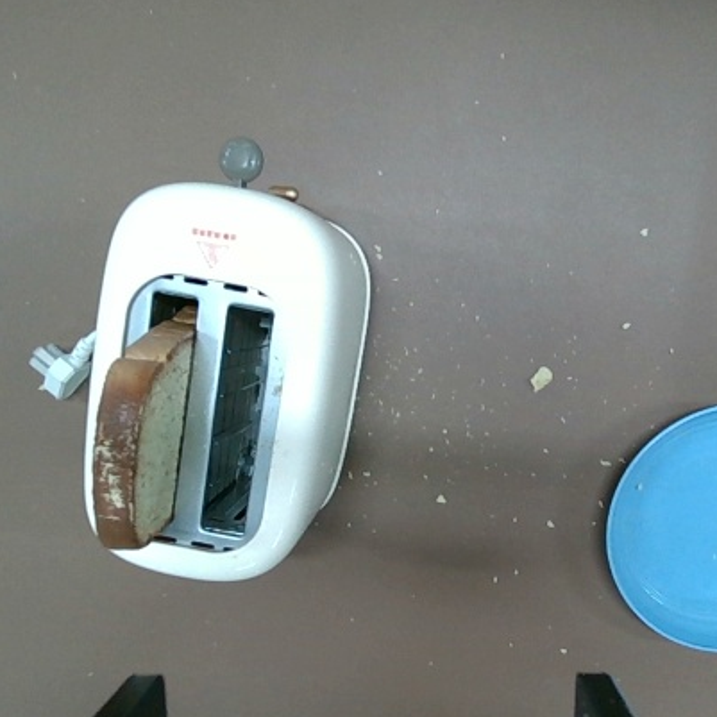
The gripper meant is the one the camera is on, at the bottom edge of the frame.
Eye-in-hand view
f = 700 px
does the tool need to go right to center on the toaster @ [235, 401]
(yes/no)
no
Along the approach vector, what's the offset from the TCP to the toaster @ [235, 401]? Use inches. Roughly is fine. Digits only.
11
